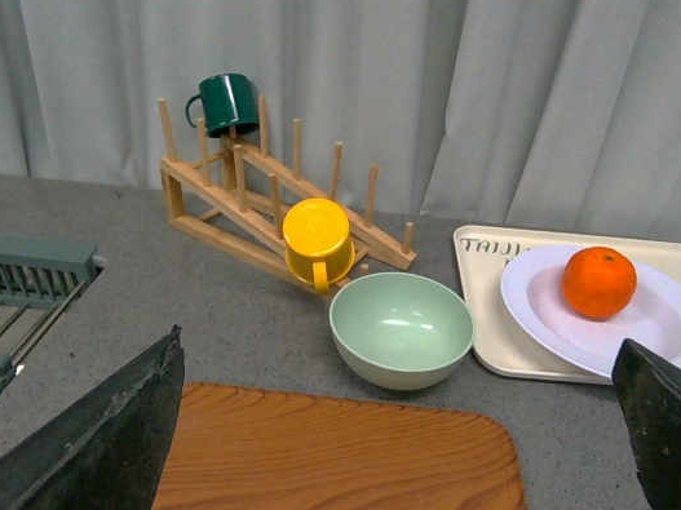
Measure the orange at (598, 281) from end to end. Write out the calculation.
True size ≈ 8.0 cm
Edges: (581, 316), (614, 250)
Size in the image = √((614 - 581)² + (316 - 250)²) = 74 px
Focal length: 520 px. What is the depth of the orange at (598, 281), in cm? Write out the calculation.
Distance = focal length · true size / size in the image = 520 · 8.0 / 74 = 56.2 cm
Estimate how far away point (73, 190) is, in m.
0.793
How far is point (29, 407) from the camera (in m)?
0.450
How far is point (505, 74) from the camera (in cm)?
64.2
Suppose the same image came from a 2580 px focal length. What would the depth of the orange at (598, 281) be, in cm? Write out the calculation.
Distance = focal length · true size / size in the image = 2580 · 8.0 / 74 = 278.9 cm
